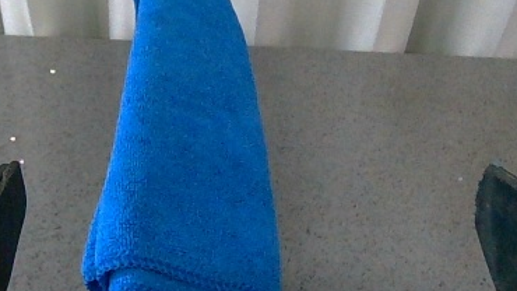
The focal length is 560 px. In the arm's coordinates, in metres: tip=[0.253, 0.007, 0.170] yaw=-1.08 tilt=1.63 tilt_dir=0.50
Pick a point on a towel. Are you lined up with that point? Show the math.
Towel: pixel (187, 161)
Spot straight below the gripper: below the picture
Gap right in the picture ≈ -0.009 m
Gap up in the picture ≈ 0.176 m
Picture right, in the arm's axes = (cos(yaw), sin(yaw)) = (cos(-1.08), sin(-1.08)) = (0.471, -0.882)
Picture up, in the arm's axes = (-sin(yaw), cos(yaw)) = (0.882, 0.471)
Move = gap right · picture right + gap up · picture up = -0.009 · (0.471, -0.882) + 0.176 · (0.882, 0.471) = (0.151, 0.091) m
New position = tip + move = (0.253, 0.007) + (0.151, 0.091) = (0.404, 0.098) m
Length of the move = √(0.151² + 0.091²) = 0.176 m
Lined up (within 0.02 m)? 0.176 ≥ 0.02, so no
